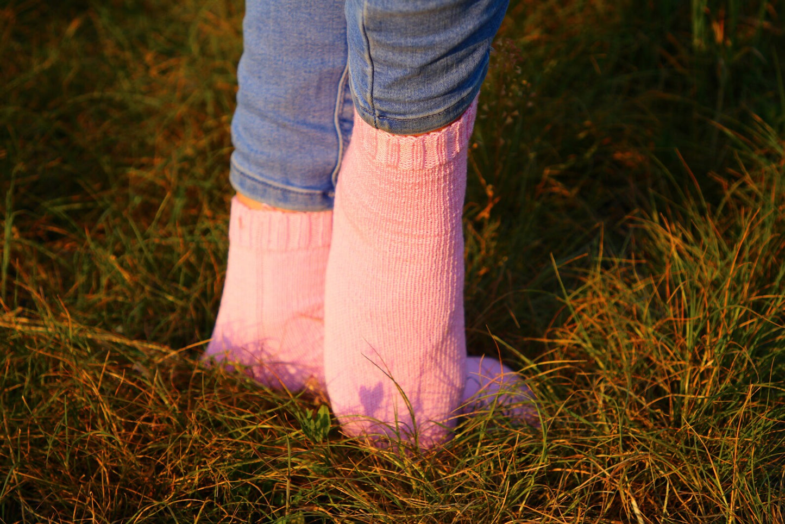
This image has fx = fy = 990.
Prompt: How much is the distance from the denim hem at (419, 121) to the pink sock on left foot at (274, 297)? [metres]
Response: 0.264 metres

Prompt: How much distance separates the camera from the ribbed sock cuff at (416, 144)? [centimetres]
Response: 72.2 centimetres

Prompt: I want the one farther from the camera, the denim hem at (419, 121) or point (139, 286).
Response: point (139, 286)

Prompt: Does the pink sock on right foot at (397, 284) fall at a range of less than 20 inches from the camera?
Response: no

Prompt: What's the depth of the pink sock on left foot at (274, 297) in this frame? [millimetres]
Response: 898 millimetres

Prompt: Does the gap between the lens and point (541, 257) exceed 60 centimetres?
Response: yes

